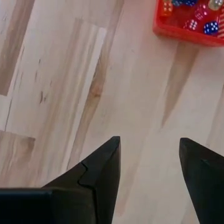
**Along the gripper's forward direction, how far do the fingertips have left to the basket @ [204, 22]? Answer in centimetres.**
19.7 cm

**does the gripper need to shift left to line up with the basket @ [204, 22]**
no

